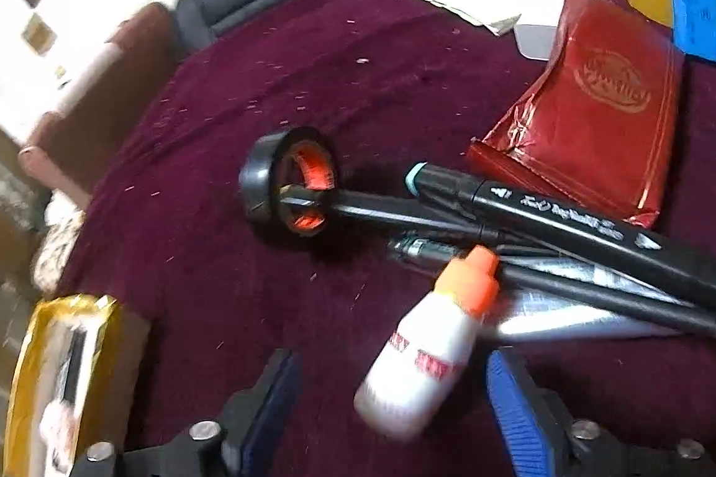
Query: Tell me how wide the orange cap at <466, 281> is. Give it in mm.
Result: roughly 19 mm
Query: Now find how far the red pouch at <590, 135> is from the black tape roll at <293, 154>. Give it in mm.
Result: roughly 128 mm
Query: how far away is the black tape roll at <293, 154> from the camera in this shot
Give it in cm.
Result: roughly 16.8 cm
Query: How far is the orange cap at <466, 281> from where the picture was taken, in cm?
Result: roughly 12.3 cm
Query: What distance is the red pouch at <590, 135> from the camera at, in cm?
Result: roughly 12.9 cm
